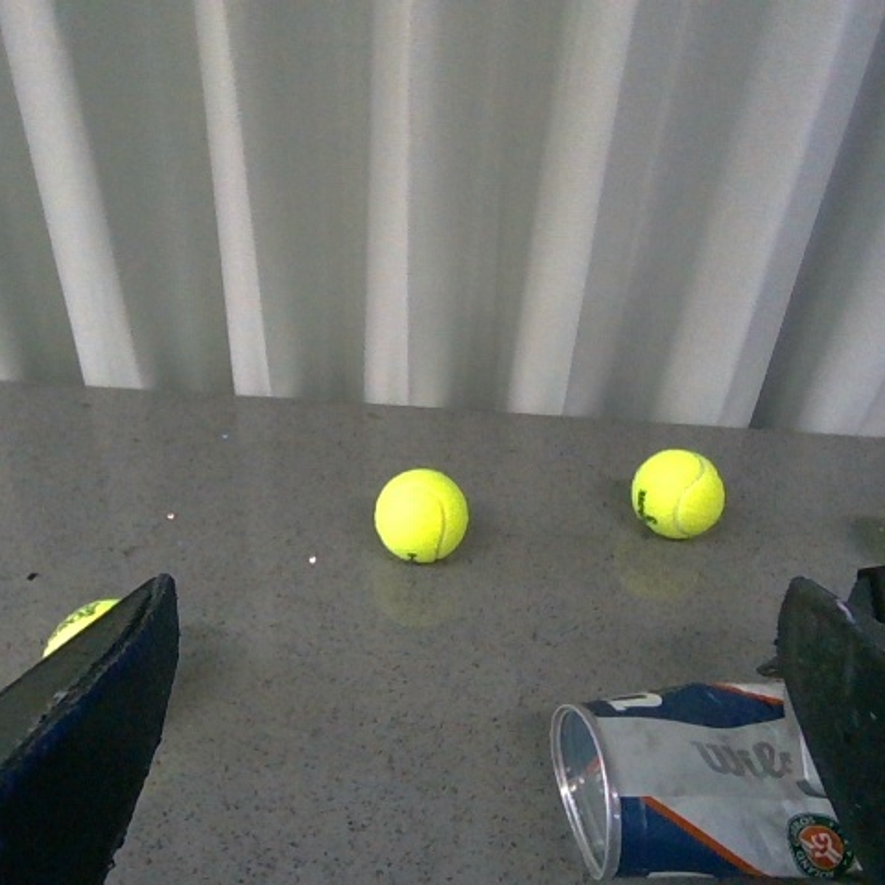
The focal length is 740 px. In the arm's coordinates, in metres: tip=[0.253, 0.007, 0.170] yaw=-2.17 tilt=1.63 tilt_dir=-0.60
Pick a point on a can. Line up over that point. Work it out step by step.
Can: pixel (683, 802)
Where the gripper would land: below the image
Gap right in the image: about 0.109 m
Gap up in the image: about 0.120 m
Image right, in the arm's axes = (cos(yaw), sin(yaw)) = (cos(-2.17), sin(-2.17)) = (-0.564, -0.826)
Image up, in the arm's axes = (-sin(yaw), cos(yaw)) = (0.826, -0.564)
Move = gap right * image right + gap up * image up = 0.109 * (-0.564, -0.826) + 0.120 * (0.826, -0.564) = (0.038, -0.158) m
Target = tip + move = (0.253, 0.007) + (0.038, -0.158) = (0.291, -0.151) m
Distance to move = sqrt(0.038^2 + (-0.158)^2) = 0.163 m
Already lined up (within 0.02 m)? 0.163 >= 0.02, so no
